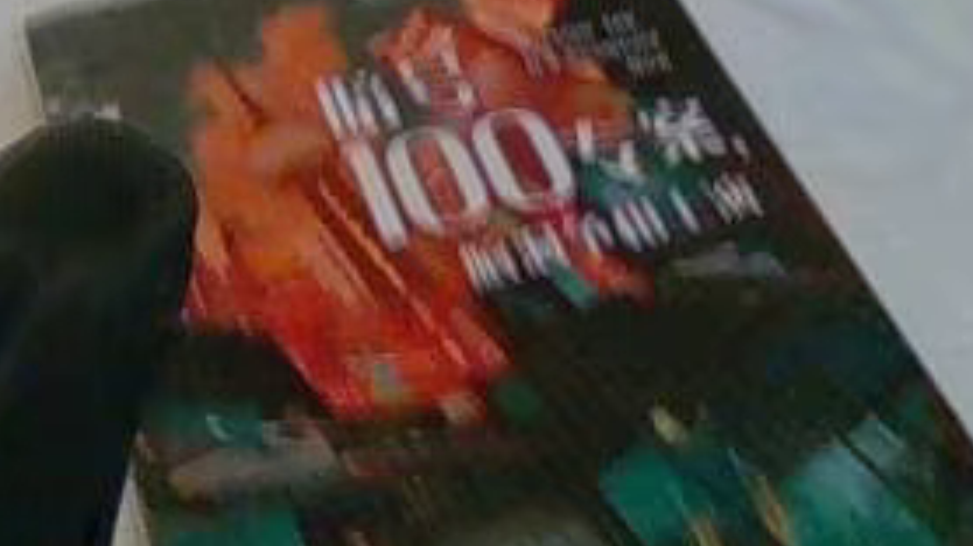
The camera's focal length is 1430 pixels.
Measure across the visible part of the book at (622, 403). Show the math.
Real span ≈ 13.6 cm
Endpoints: (147, 519), (899, 336)
Span in the image = sqrt((899 - 147)^2 + (519 - 336)^2) = 774 px
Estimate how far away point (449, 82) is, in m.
0.293
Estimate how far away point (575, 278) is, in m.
0.263
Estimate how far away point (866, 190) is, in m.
0.319
